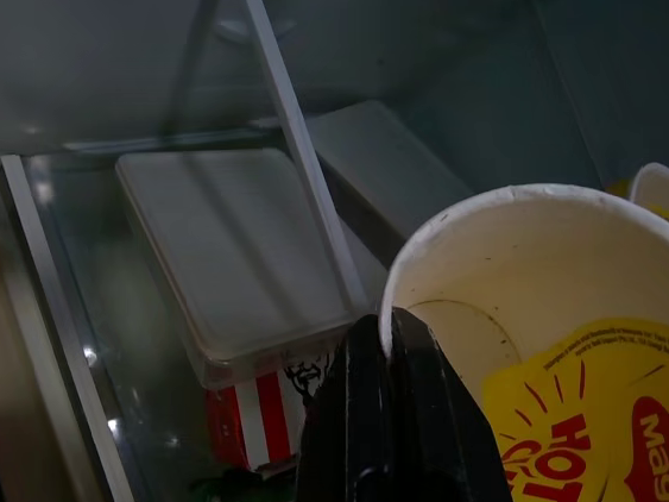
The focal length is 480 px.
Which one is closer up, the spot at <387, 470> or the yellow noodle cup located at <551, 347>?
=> Pretty sure it's the spot at <387, 470>.
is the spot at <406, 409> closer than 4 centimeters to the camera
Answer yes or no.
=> No.
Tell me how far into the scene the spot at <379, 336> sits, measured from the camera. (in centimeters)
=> 8.8 centimeters from the camera.
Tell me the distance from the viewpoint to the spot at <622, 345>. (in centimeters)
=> It's 11.8 centimeters away.
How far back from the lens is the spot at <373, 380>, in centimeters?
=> It's 7.8 centimeters away.
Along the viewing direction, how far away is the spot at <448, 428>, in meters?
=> Approximately 0.069 meters.
